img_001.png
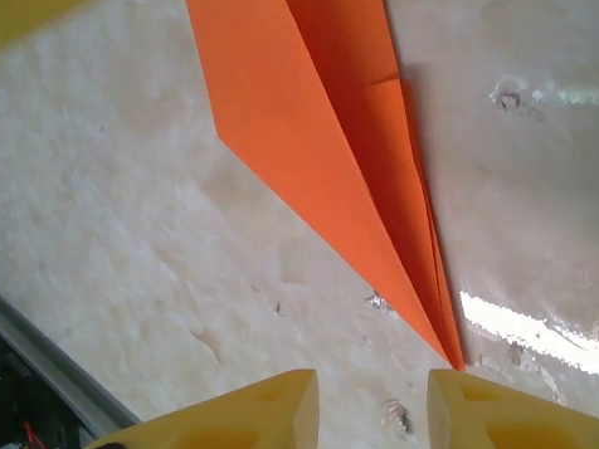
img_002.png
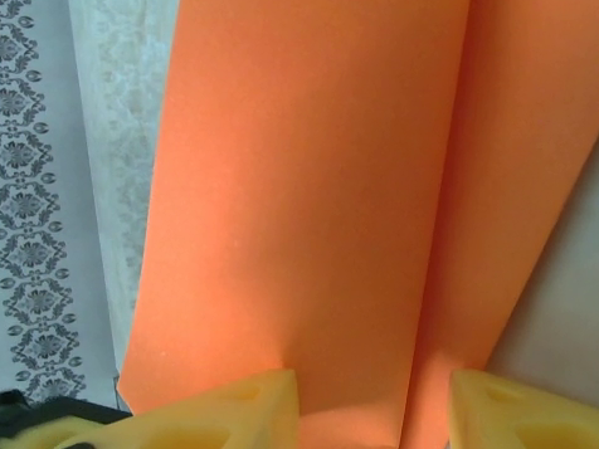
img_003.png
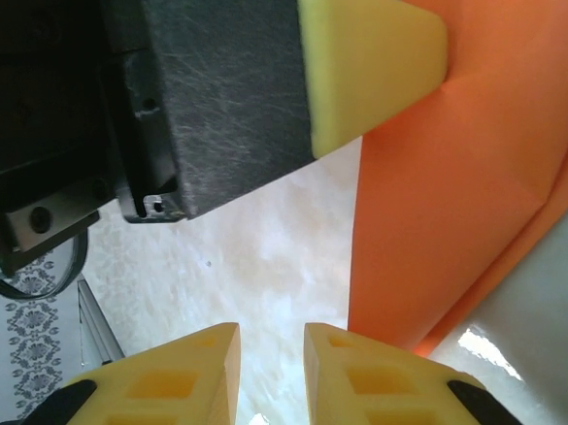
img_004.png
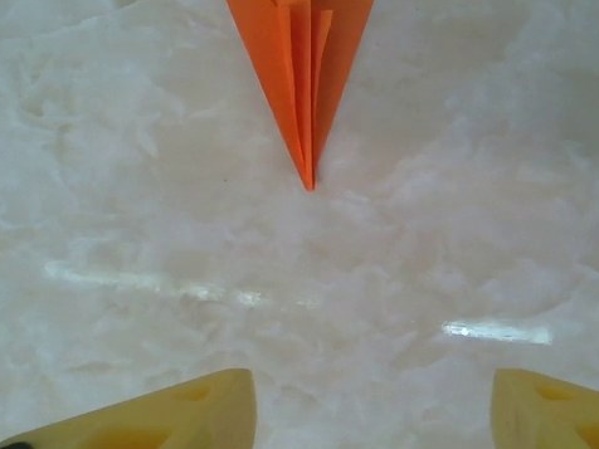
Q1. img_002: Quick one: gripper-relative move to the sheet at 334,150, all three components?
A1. In the end effector's own frame, reaching the sheet at 334,150 takes a move of 7 millimetres to the left, 45 millimetres up and 10 millimetres forward.

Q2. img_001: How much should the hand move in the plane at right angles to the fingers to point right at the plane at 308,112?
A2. The end effector points straight at the plane at 308,112 after shifting 22 millimetres to the left and 26 millimetres up.

